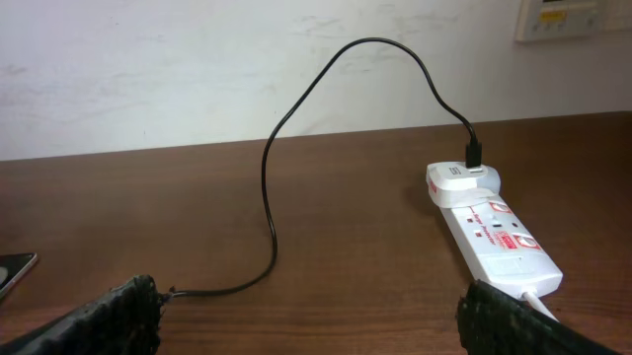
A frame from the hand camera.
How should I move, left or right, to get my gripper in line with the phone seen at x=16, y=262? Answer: Left
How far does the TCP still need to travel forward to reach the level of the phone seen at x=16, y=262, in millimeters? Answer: Approx. 222 millimeters
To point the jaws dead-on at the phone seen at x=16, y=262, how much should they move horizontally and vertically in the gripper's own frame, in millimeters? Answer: 349 millimeters left, then 175 millimeters down
